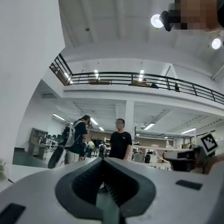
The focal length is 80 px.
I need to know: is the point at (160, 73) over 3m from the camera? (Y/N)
Y
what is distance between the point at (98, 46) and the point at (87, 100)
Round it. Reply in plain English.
Around 3.6m.
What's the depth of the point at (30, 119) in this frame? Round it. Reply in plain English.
The depth is 2.5m.
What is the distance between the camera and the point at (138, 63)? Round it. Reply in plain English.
The camera is 5.4m from the point at (138, 63).
